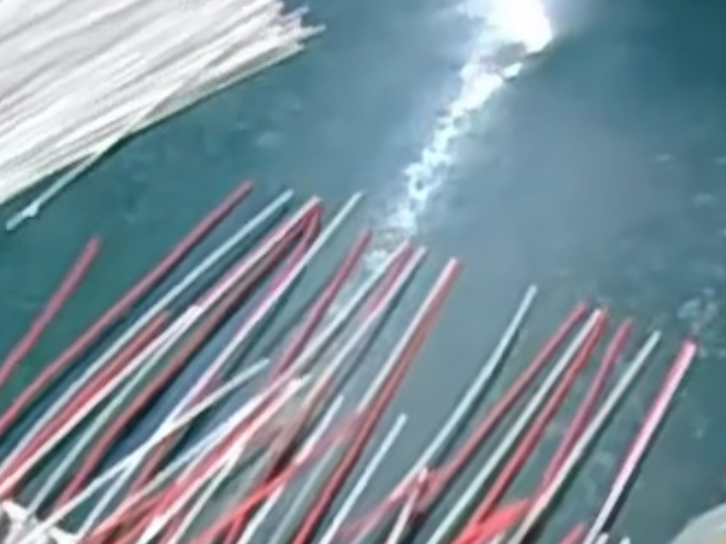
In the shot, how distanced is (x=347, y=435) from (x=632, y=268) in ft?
0.348

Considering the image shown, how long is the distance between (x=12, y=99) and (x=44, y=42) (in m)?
0.029

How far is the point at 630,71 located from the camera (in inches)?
20.18

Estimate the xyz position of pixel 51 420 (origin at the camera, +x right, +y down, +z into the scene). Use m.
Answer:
(-0.083, 0.040, 0.379)

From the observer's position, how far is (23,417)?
380mm

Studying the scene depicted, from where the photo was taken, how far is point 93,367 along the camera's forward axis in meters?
0.396

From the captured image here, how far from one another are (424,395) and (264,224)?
0.078 metres

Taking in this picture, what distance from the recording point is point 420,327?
0.422m

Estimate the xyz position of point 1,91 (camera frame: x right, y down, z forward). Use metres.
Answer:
(-0.121, -0.061, 0.472)

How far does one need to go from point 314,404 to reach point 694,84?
194 mm

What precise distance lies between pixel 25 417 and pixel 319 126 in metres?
0.156

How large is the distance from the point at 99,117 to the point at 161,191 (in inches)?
1.64

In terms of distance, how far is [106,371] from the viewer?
0.397 meters

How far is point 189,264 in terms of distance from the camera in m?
0.431

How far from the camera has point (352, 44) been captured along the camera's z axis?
0.521 metres

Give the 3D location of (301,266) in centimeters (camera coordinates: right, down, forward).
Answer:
(-1.9, -0.2, 43.2)

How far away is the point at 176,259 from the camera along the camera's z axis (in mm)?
433

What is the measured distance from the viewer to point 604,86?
1.659ft
